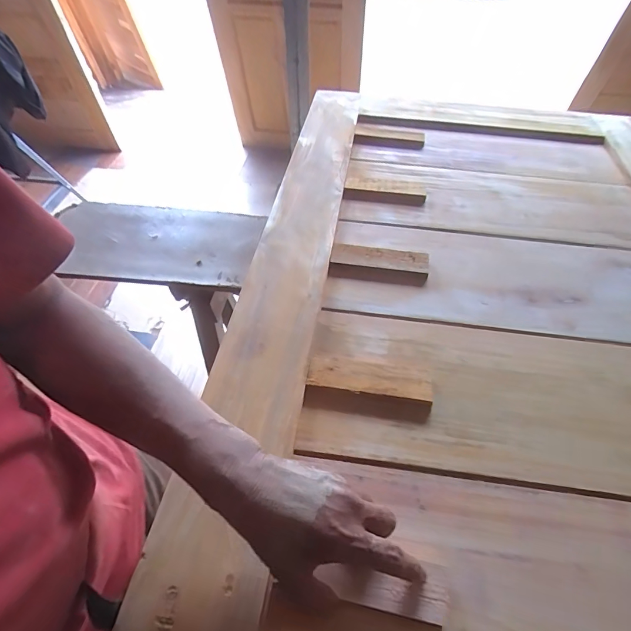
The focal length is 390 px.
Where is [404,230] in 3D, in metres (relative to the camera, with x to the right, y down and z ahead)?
(0.155, -0.147, 0.676)

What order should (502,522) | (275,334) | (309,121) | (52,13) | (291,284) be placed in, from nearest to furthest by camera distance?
(502,522)
(275,334)
(291,284)
(309,121)
(52,13)

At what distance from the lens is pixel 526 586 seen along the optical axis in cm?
34.0

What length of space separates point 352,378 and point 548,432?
231mm

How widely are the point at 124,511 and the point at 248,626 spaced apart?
181mm

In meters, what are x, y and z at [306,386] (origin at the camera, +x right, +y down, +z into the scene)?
(-0.009, 0.085, 0.464)

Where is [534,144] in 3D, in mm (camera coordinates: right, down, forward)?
(500, -390, 889)

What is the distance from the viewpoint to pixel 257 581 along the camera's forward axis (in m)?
0.336

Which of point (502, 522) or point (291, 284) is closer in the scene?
point (502, 522)

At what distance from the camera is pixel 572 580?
34.1 cm

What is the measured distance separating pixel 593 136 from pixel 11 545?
46.29 inches

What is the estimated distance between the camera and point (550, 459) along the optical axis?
409 mm

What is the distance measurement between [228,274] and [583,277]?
558 millimetres

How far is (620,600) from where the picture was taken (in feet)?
1.083

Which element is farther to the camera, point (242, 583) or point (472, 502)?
point (472, 502)

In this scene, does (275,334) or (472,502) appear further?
(275,334)

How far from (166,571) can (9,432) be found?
0.181 m

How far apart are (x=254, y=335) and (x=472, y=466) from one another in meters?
0.300

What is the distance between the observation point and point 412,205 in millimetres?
719

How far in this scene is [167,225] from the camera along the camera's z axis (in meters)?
0.720

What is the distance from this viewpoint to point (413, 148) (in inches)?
33.96

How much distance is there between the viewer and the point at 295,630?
31.7 cm

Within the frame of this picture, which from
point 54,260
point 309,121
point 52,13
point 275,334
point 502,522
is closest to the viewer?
point 54,260
